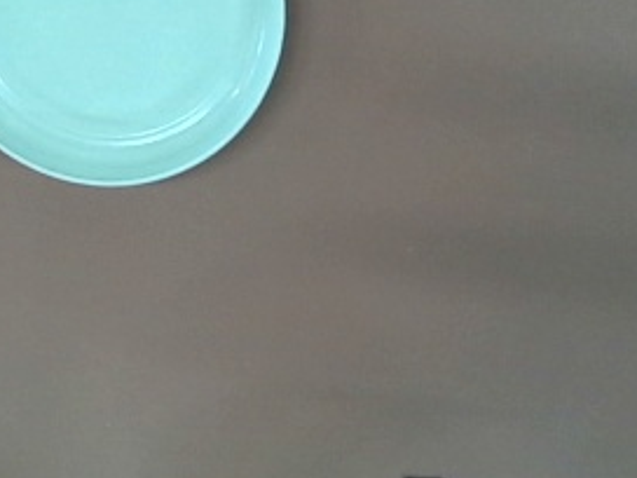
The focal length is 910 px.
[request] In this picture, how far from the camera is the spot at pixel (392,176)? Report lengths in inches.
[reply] about 21.8 inches
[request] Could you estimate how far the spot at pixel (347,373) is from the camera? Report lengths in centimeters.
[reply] about 61.3 centimeters
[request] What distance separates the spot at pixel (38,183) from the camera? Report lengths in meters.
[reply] about 0.542 meters
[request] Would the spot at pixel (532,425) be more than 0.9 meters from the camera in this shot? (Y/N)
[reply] N
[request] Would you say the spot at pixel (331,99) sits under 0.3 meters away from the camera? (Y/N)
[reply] N
